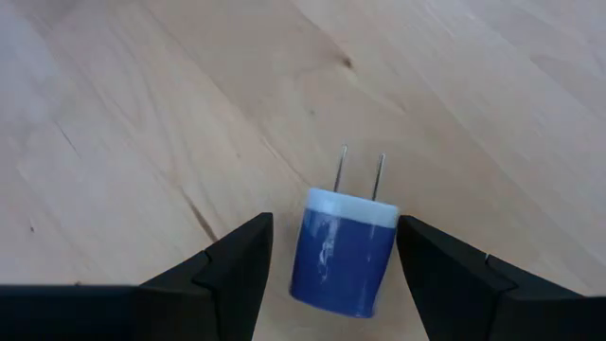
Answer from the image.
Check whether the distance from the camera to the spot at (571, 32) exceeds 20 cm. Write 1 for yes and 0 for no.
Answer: 0
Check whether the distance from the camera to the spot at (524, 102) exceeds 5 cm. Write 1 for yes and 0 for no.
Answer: 1
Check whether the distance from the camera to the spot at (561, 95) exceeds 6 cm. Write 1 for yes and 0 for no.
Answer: 1
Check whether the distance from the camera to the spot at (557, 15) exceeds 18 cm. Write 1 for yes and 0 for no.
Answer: 0
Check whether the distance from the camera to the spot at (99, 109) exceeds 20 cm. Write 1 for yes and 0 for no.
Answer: 0
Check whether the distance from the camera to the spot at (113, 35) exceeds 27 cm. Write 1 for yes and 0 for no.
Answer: 0
